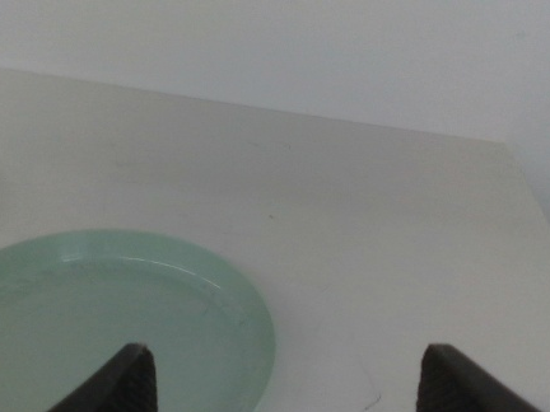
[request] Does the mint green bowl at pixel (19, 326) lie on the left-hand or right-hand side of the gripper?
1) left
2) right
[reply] 1
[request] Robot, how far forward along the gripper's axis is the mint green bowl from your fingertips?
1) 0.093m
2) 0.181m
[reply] 2
